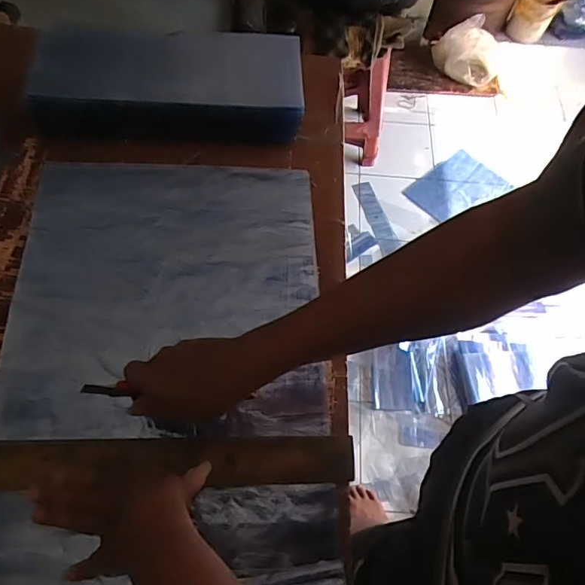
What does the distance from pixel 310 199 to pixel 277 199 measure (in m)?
0.048

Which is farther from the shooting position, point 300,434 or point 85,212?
point 85,212

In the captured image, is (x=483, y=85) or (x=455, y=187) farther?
(x=483, y=85)

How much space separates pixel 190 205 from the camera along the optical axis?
2.103 ft

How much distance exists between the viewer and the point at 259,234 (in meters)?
0.639

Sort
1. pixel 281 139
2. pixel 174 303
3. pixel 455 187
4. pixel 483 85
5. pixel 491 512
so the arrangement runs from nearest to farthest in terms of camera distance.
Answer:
pixel 491 512 < pixel 174 303 < pixel 281 139 < pixel 455 187 < pixel 483 85

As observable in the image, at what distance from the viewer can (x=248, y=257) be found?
2.041ft

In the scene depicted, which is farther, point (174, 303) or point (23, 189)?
point (23, 189)

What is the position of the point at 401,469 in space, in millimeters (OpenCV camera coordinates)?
(315, 511, 1372)

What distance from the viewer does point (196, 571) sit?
11.41 inches

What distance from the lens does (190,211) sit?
638 millimetres

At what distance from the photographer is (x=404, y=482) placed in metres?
1.361

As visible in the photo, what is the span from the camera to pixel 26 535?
0.452 meters

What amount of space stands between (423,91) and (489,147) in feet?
1.322

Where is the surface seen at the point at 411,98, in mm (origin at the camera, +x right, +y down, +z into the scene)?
(533, -871, 2137)

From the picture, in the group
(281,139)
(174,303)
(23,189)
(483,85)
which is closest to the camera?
(174,303)

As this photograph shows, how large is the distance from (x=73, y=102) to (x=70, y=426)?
17.09 inches

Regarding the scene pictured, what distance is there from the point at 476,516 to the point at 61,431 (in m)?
0.410

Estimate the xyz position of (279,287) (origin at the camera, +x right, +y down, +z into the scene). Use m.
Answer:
(-0.017, -0.007, 0.609)

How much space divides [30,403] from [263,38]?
23.31 inches

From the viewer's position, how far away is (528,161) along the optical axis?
2.266 m

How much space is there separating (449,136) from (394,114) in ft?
0.859

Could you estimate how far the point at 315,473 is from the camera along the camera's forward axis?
0.515 m
